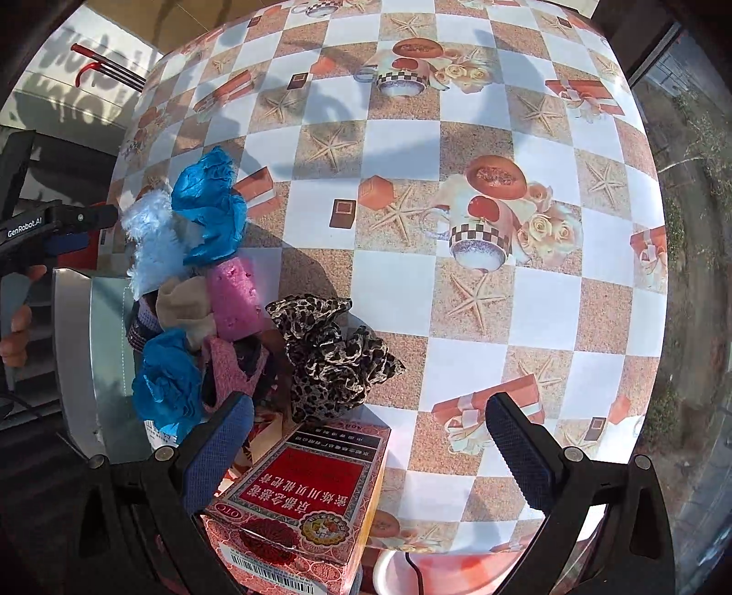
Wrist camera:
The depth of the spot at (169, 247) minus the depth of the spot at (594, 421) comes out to 38 millimeters.
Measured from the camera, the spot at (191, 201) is 226 millimeters away.
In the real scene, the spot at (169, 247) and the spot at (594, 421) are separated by 452 millimeters, point to point.
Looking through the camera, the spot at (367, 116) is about 213 millimeters away.
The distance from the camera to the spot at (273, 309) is 195 millimeters.
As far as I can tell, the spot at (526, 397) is 206 millimeters from the camera.
